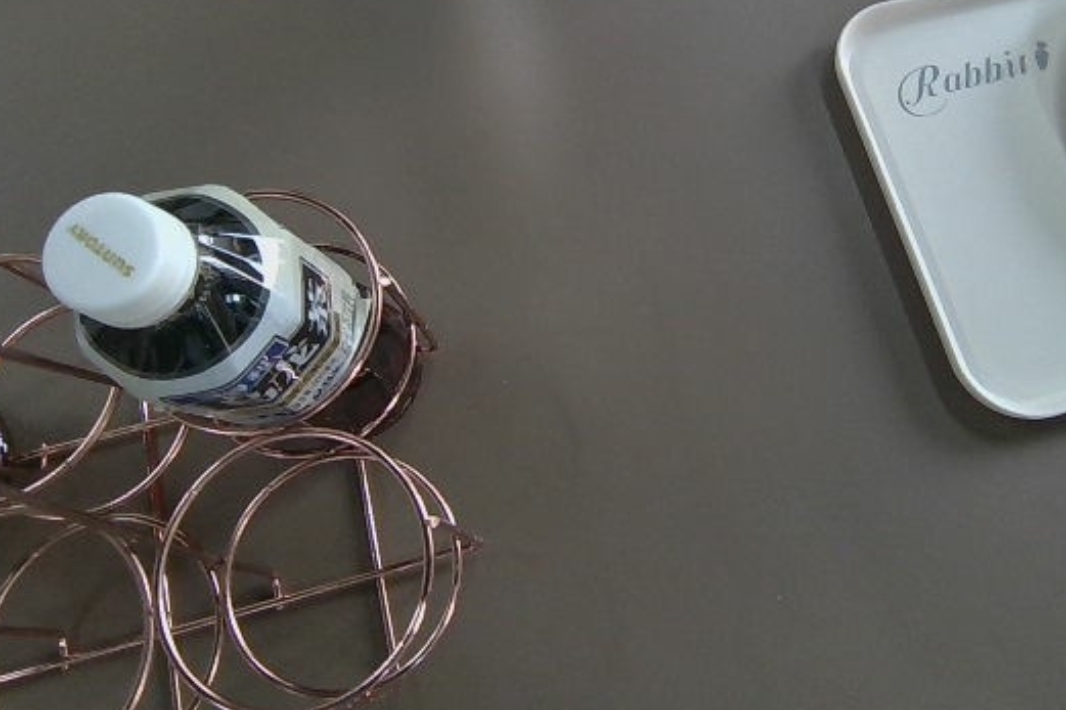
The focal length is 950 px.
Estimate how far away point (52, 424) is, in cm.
42.1
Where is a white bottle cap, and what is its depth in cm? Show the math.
Pixel: (119, 254)
Endpoints: (92, 316), (149, 203)
Size in the image = sqrt((149 - 92)^2 + (316 - 203)^2) = 127 px
Actual size ≈ 2.9 cm
Distance = focal length * actual size / size in the image = 950 * 2.9 / 127 = 21.7 cm
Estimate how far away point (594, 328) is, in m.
0.443
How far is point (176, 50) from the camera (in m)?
0.488
